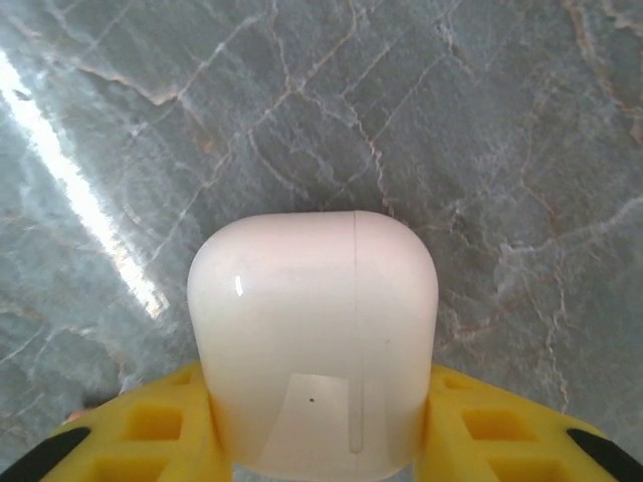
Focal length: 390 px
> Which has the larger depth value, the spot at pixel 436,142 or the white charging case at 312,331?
spot at pixel 436,142
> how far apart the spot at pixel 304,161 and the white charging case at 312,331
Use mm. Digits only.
37
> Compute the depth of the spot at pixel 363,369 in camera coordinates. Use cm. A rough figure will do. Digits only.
6
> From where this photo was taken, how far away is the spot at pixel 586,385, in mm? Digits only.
111
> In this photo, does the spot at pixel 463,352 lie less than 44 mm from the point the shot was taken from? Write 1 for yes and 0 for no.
0
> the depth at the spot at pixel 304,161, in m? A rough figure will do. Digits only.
0.08
